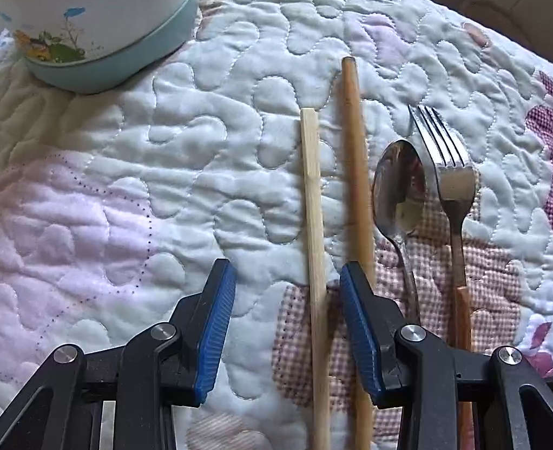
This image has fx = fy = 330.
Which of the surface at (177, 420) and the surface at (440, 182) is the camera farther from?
the surface at (440, 182)
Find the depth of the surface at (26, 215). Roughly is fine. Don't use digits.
twelve centimetres
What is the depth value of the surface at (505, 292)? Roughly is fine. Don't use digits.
fourteen centimetres
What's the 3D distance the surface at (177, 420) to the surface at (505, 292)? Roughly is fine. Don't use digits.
seventeen centimetres
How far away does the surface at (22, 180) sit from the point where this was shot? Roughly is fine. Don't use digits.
twelve centimetres
